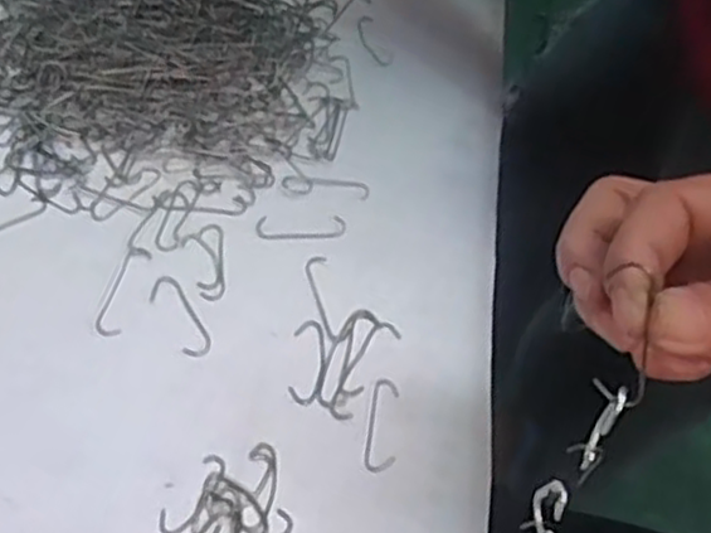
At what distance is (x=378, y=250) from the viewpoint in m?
0.428

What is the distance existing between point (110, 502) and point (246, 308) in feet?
0.344

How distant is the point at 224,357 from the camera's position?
392 millimetres

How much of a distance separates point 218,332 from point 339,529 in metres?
0.103

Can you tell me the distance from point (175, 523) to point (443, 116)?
0.825 ft

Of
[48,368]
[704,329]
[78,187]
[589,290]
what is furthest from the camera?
[78,187]

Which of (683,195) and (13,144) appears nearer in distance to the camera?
(683,195)

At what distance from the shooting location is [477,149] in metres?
0.460

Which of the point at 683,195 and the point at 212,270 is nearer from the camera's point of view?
the point at 683,195

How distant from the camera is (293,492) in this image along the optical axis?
0.360 metres

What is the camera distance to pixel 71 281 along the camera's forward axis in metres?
0.407

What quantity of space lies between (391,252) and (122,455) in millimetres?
157

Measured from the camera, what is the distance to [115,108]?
45.5 centimetres

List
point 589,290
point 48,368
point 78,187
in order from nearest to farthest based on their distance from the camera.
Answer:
1. point 589,290
2. point 48,368
3. point 78,187

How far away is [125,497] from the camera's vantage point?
13.98 inches

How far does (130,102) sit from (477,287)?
0.675 ft

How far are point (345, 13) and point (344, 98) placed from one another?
6.8cm

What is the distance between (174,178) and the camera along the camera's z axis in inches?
17.35

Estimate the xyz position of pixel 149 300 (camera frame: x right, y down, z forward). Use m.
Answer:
(-0.096, 0.016, 0.404)

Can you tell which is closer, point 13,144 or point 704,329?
point 704,329

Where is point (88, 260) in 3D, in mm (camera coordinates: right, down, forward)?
(-128, -3, 413)

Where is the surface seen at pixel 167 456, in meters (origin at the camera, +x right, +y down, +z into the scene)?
(-0.079, 0.079, 0.365)

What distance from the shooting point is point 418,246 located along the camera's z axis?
0.430 m
